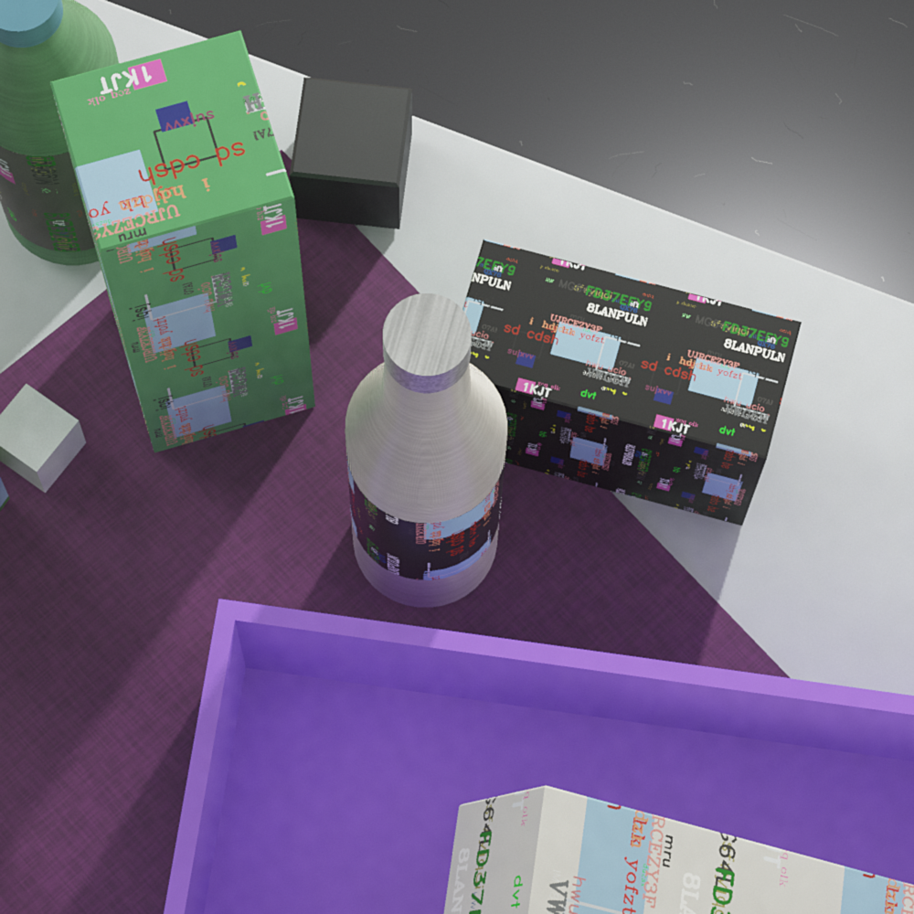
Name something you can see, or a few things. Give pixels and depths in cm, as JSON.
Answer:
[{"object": "bottle", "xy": [426, 459], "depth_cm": 99.9}, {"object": "box", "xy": [193, 236], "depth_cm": 98.0}]

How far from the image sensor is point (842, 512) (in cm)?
116.8

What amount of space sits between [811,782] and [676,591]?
0.316 ft

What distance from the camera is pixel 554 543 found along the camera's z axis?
1160 mm

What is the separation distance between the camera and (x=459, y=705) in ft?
3.72

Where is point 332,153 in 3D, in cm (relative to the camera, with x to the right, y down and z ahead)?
(-5.2, -12.7, 116.6)

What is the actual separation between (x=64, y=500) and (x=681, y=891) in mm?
324

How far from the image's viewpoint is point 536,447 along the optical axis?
1.14m

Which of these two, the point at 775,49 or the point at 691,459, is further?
the point at 775,49

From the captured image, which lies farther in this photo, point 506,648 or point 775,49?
point 775,49

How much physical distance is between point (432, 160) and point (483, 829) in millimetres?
337

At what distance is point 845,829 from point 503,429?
232 millimetres

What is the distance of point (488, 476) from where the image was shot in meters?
1.02

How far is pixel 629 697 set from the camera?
1.10 m

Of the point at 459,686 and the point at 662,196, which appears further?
the point at 662,196

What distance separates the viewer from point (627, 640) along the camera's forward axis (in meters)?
1.15

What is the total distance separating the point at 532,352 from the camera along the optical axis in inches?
43.05

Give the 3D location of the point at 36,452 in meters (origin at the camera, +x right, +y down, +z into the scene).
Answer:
(-0.172, -0.002, 1.140)
